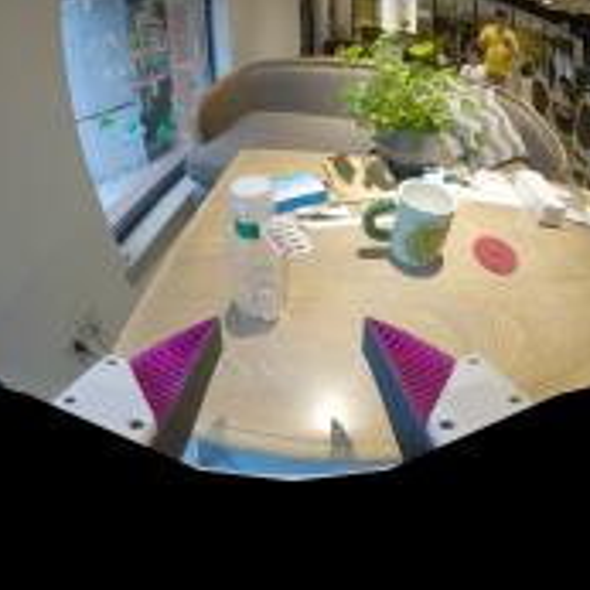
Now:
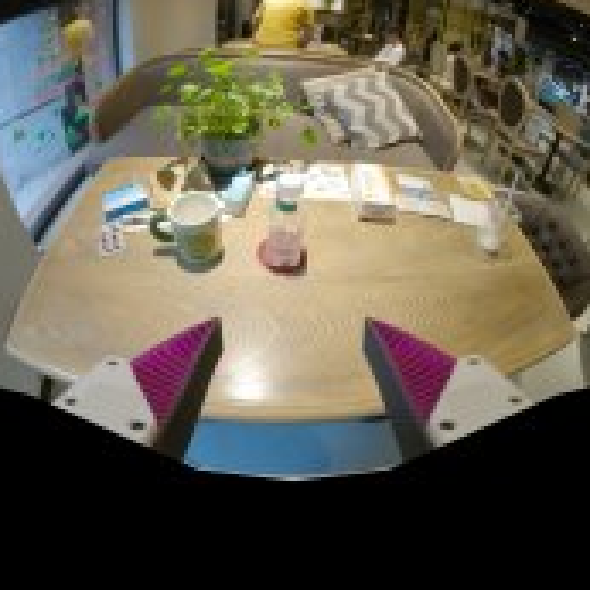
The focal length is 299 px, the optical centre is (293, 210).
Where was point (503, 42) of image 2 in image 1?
[562, 64]
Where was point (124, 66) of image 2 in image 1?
[220, 70]
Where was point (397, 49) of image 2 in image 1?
[478, 70]
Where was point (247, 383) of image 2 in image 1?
hidden
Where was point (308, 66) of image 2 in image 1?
hidden
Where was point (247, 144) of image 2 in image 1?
[433, 140]
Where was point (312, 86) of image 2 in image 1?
hidden
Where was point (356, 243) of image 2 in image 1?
[545, 246]
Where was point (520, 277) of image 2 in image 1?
out of view
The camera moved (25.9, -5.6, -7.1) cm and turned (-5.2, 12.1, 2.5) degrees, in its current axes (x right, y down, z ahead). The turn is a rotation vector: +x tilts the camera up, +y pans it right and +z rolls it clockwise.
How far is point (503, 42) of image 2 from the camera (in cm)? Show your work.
Same point in image 1: (562, 64)
Lens distortion: too large to triangulate
Depth ~ 454.3 cm
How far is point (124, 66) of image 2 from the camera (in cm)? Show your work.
Same point in image 1: (220, 70)
Lens distortion: too large to triangulate
Depth ~ 154.6 cm
